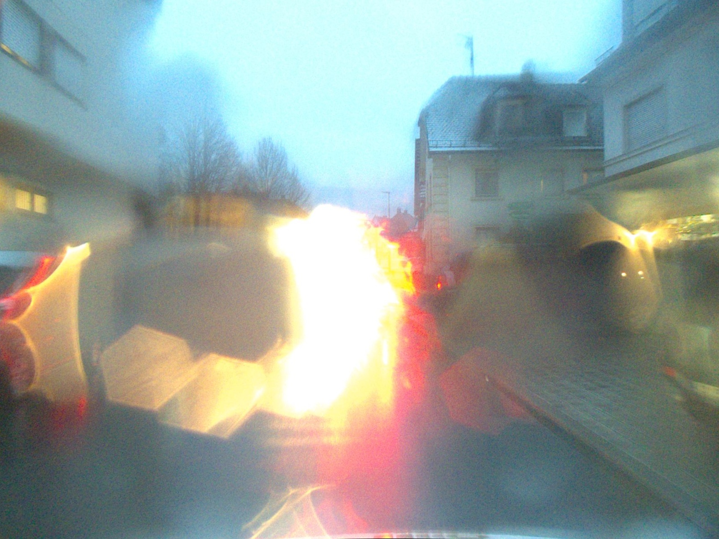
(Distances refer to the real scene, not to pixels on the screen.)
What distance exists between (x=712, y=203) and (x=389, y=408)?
12.2 meters

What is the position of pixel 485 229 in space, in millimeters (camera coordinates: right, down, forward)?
(5970, -1801, 34053)

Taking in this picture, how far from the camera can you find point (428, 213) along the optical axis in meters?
39.9

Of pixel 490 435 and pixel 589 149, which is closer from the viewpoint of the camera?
pixel 490 435

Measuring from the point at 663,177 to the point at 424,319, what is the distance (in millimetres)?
7479

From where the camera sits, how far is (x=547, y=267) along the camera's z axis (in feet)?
47.7

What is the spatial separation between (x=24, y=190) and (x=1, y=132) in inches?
102

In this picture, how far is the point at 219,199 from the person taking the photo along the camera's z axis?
29939 millimetres

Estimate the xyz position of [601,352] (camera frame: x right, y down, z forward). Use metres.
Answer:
(4.09, 1.34, 12.07)

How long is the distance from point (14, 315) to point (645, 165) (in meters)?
17.0

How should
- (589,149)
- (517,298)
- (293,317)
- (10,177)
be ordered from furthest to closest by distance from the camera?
(293,317) > (589,149) > (10,177) > (517,298)

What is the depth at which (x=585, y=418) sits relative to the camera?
284 inches

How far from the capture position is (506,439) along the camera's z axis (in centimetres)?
654

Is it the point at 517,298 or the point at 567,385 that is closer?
the point at 567,385

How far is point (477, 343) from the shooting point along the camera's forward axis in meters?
14.6

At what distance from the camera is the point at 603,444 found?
6.30m

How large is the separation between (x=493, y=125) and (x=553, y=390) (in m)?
27.2

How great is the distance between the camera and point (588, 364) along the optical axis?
35.0ft

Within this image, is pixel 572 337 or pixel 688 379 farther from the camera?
pixel 572 337

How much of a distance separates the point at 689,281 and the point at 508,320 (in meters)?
8.07

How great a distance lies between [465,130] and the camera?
34.9 metres

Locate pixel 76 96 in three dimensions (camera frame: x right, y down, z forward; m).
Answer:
(-6.76, -3.95, 17.67)

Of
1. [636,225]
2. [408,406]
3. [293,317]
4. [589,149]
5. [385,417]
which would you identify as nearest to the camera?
[385,417]
